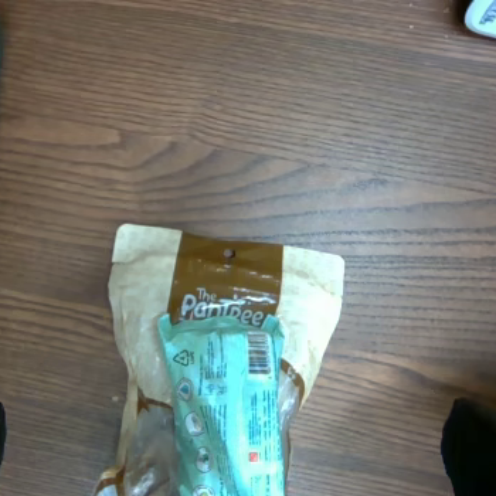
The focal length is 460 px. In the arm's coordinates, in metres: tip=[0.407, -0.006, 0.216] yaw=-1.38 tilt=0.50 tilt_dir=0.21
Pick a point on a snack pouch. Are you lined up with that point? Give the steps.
Snack pouch: at (255, 288)
Spot straight below the gripper: (218, 324)
Error right in the image ≈ 0.022 m
Error up in the image ≈ 0.021 m
Image right, in the arm's axes = (cos(yaw), sin(yaw)) = (cos(-1.38), sin(-1.38)) = (0.190, -0.982)
Image up, in the arm's axes = (-sin(yaw), cos(yaw)) = (0.982, 0.190)
Move = error right × image right + error up × image up = 0.022 × (0.190, -0.982) + 0.021 × (0.982, 0.190) = (0.025, -0.018) m
Target = tip + move = (0.407, -0.006) + (0.025, -0.018) = (0.432, -0.024) m
Distance to move = √(0.025² + (-0.018)²) = 0.031 m
Lined up (within 0.02 m)? 0.031 ≥ 0.02, so no
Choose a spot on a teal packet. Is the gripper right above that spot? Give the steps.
Teal packet: at (221, 352)
Spot straight below the gripper: (218, 324)
Error right in the image ≈ 0.001 m
Error up in the image ≈ -0.015 m
Image right, in the arm's axes = (cos(yaw), sin(yaw)) = (cos(-1.38), sin(-1.38)) = (0.190, -0.982)
Image up, in the arm's axes = (-sin(yaw), cos(yaw)) = (0.982, 0.190)
Move = error right × image right + error up × image up = 0.001 × (0.190, -0.982) + (-0.015) × (0.982, 0.190) = (-0.015, -0.004) m
Target = tip + move = (0.407, -0.006) + (-0.015, -0.004) = (0.392, -0.010) m
Distance to move = √((-0.015)² + (-0.004)²) = 0.016 m
Lined up (within 0.02 m)? 0.016 < 0.02, so yes
